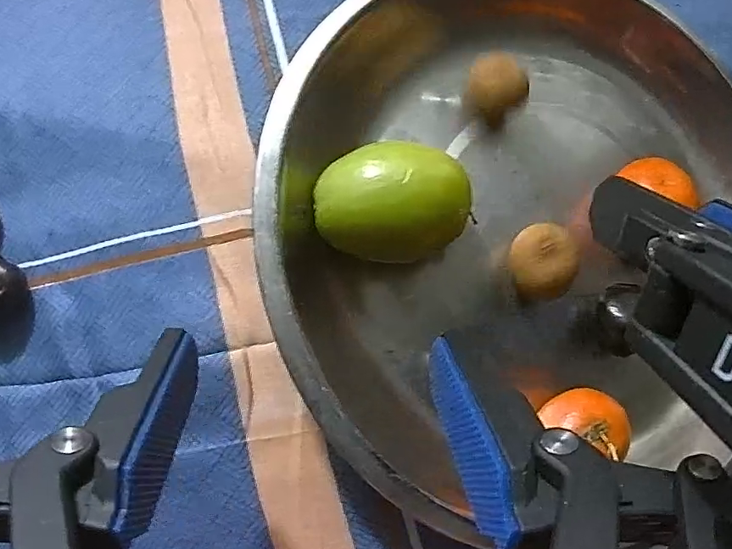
To move the view from the green fruit at (x=395, y=199) over to the tan round fruit at (x=542, y=257), should the camera pan left or right?
[1] right
[2] left
Answer:
[1] right
Horizontally in the camera view, the space between the green fruit at (x=395, y=199) and the tan round fruit at (x=542, y=257) lies on which side of the tan round fruit at (x=542, y=257), left or right?
[1] left
[2] right
Answer:
[1] left
From the middle of the image, which direction, right or left, should a sideways sweep go so that it reaches the border having never met the steel bowl at (x=622, y=85)?
[1] left
[2] right
Answer:
[1] left
